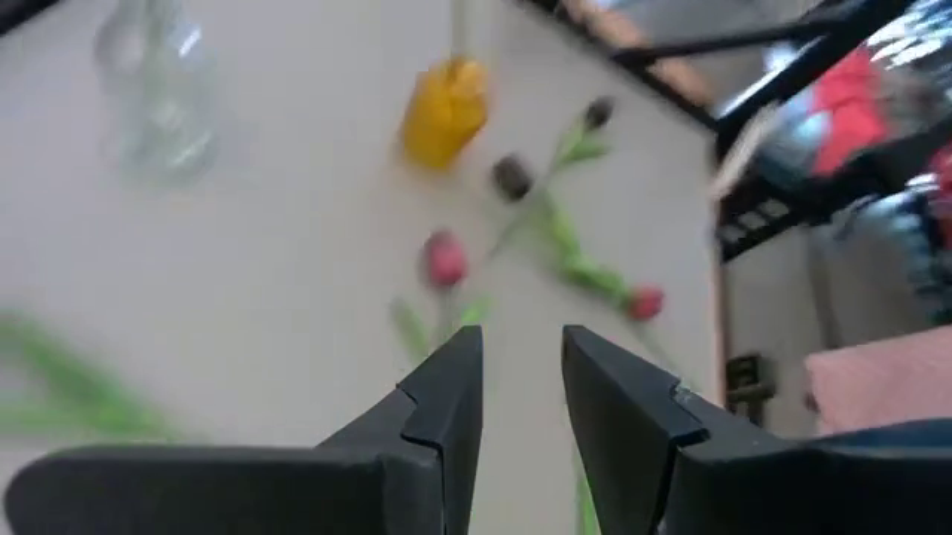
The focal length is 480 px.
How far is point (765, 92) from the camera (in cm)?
70.6
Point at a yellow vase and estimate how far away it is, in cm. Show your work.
Location: (448, 112)
Opposite edges: (429, 166), (465, 59)
Apparent size = √((465 − 429)² + (166 − 59)²) = 113 px
Actual size ≈ 10.2 cm
Depth = focal length × actual size ÷ apparent size = 480 × 10.2 ÷ 113 = 43.3 cm
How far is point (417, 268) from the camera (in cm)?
42.2
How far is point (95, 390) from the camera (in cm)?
27.8
